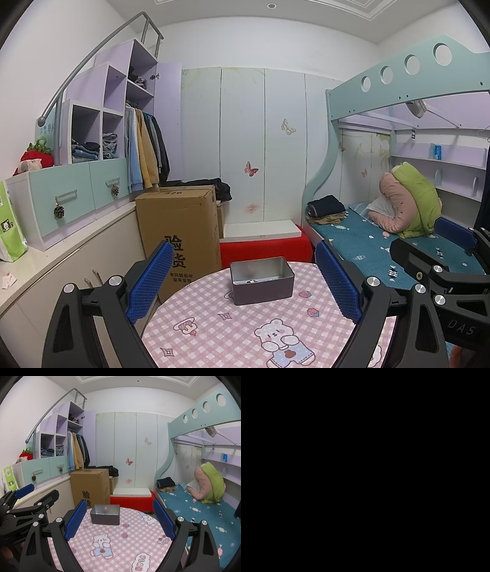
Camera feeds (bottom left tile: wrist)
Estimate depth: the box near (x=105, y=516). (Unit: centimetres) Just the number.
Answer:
40.7
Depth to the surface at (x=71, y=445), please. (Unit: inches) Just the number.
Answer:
45.3
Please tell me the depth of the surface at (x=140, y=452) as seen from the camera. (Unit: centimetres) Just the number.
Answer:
162.1
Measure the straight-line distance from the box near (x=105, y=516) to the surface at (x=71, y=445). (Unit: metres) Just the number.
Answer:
1.149
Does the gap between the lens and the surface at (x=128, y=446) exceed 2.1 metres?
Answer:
No
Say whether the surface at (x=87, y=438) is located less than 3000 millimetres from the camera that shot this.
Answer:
Yes
